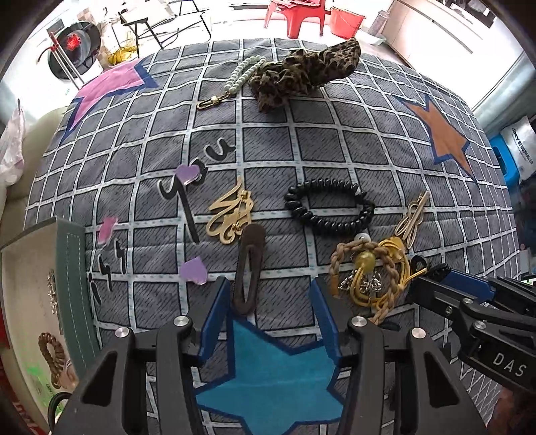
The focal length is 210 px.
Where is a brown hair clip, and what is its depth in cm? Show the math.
Position in the image: (250, 268)
Endpoints: (241, 316), (255, 223)
Size in pixels = sqrt((255 - 241)^2 + (316 - 223)^2) = 94 px
Real size ≈ 6.1 cm
Distance = focal length * real size / size in pixels = 210 * 6.1 / 94 = 13.6 cm
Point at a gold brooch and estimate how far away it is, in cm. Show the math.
Position in the image: (231, 214)
Endpoints: (209, 235), (251, 195)
Size in pixels = sqrt((251 - 209)^2 + (235 - 195)^2) = 58 px
Real size ≈ 3.9 cm
Distance = focal length * real size / size in pixels = 210 * 3.9 / 58 = 14.1 cm
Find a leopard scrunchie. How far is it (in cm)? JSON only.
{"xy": [302, 72], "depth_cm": 12.4}
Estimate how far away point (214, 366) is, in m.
0.112
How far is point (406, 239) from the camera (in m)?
0.141
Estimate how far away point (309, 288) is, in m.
0.128
